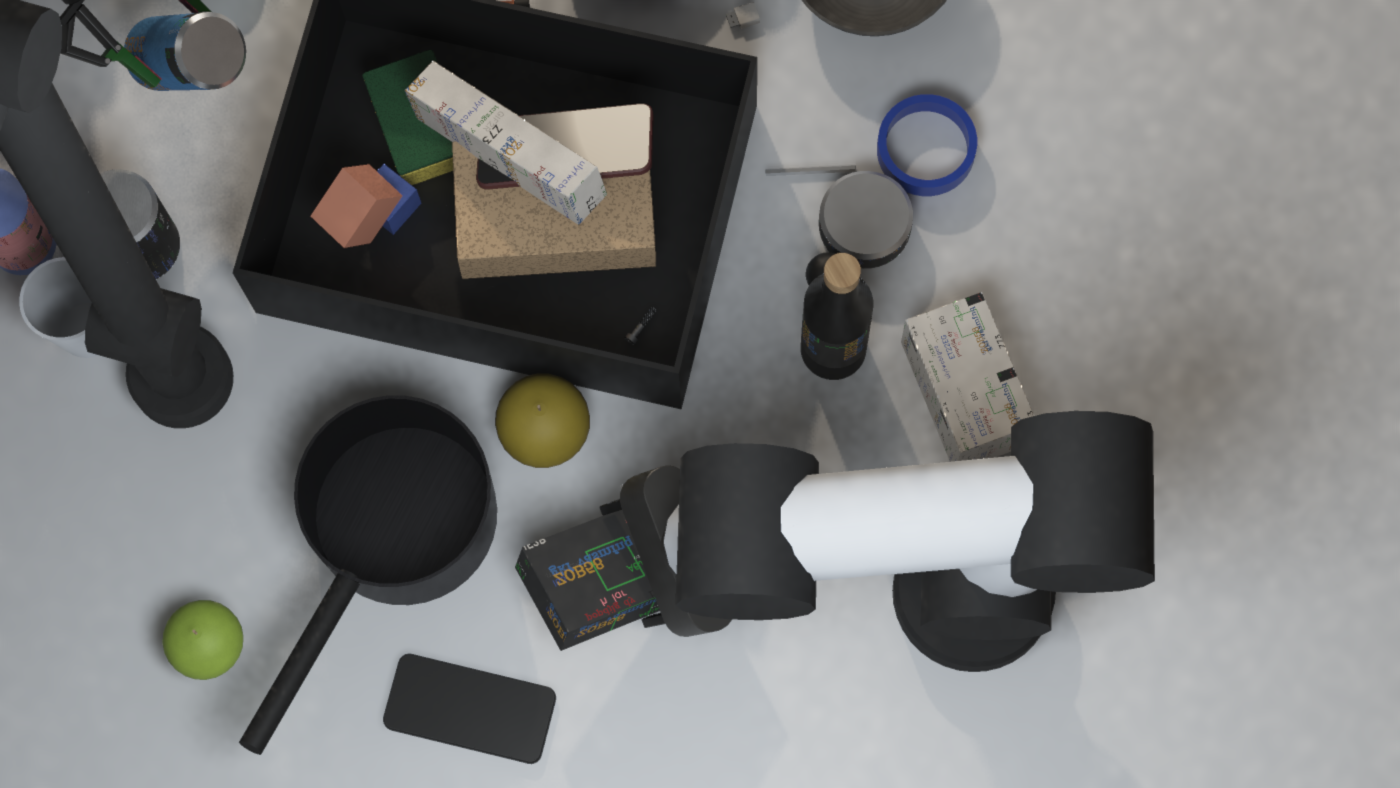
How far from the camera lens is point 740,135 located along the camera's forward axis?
96.49 inches

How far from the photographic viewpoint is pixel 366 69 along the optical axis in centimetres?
257.2

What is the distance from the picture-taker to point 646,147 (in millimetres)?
2414

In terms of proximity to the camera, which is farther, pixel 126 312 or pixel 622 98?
pixel 622 98

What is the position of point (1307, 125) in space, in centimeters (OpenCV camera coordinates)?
(56.2, -24.8, 254.7)

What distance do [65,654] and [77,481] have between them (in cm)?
15.7

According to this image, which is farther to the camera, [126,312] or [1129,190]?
[1129,190]

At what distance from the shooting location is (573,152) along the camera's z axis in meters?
2.374

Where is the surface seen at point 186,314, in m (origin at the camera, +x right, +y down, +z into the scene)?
(-0.431, -0.067, 2.310)

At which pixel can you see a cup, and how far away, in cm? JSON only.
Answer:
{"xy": [56, 306], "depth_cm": 249.1}

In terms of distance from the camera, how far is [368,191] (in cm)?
244.1

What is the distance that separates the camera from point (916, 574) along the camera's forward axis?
7.893 feet

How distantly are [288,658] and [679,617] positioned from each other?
341 mm

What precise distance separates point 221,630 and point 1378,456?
1.034 metres

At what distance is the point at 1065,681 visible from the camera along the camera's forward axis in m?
2.414

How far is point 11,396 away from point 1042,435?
3.228 feet

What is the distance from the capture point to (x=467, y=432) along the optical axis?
2384 millimetres

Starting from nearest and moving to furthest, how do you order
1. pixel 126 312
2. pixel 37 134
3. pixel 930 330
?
pixel 37 134, pixel 126 312, pixel 930 330

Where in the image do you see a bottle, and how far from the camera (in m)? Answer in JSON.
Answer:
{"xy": [836, 319], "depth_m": 2.336}
